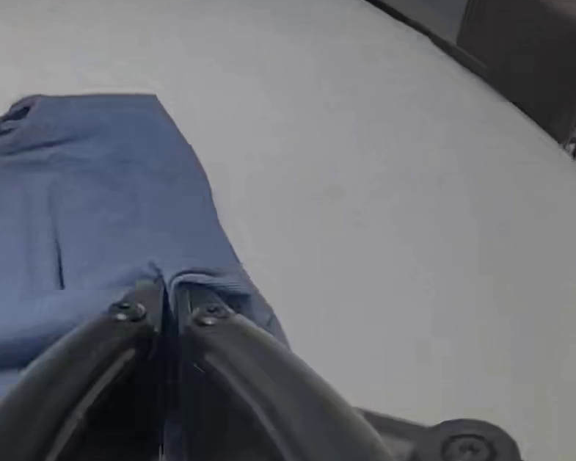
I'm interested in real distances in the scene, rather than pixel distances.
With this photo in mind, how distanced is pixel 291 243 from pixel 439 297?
0.118 m

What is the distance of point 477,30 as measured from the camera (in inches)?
58.86

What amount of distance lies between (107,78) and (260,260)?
0.324 meters

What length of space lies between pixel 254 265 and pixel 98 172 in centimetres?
15.7

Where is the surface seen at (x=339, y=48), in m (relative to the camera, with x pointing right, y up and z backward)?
(0.087, 0.268, -0.592)

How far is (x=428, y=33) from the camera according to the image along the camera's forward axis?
6.014 feet

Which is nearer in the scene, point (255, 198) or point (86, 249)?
point (86, 249)

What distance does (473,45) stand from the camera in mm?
1534

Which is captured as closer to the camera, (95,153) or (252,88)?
(95,153)

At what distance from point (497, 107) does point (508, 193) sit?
181mm

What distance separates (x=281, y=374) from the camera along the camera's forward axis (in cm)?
8.1

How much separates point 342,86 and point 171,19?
1.114 ft

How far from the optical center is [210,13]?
65.2 cm

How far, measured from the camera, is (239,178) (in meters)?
0.362

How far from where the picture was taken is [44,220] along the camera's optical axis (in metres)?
0.283

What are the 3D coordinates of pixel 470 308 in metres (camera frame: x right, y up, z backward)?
(0.135, -0.063, -0.298)

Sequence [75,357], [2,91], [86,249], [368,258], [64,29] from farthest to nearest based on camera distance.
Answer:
1. [64,29]
2. [2,91]
3. [368,258]
4. [86,249]
5. [75,357]

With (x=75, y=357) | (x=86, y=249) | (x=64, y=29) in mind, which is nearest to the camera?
(x=75, y=357)

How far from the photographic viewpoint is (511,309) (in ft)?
0.985

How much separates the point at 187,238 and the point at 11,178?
0.557 feet

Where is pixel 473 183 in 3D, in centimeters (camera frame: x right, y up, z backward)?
(18.5, 3.6, -39.8)

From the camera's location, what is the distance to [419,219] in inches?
13.98

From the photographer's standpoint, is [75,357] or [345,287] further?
[345,287]
